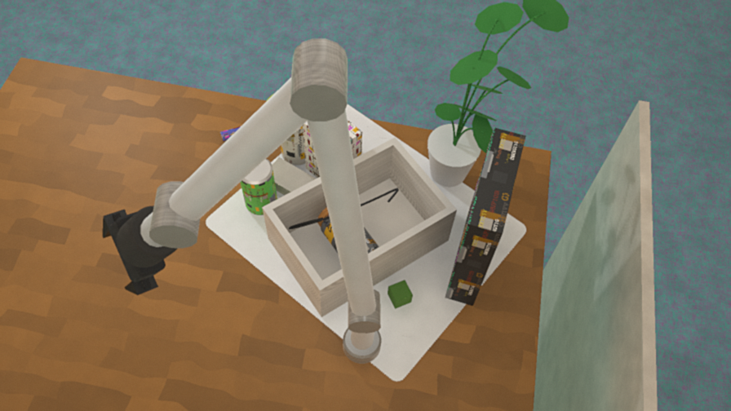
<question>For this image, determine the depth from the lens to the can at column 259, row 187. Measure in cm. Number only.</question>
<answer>130</answer>
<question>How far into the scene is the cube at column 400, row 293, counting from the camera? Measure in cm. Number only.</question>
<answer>127</answer>
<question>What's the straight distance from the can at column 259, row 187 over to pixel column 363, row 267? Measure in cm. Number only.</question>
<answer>43</answer>
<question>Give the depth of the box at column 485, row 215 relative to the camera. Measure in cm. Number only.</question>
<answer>107</answer>
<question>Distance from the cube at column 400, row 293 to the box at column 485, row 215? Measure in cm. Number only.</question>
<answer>28</answer>
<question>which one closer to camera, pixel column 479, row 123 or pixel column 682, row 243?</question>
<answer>pixel column 479, row 123</answer>
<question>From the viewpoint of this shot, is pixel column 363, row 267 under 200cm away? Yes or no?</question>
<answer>Yes.</answer>
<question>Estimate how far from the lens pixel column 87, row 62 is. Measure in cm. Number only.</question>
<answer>254</answer>
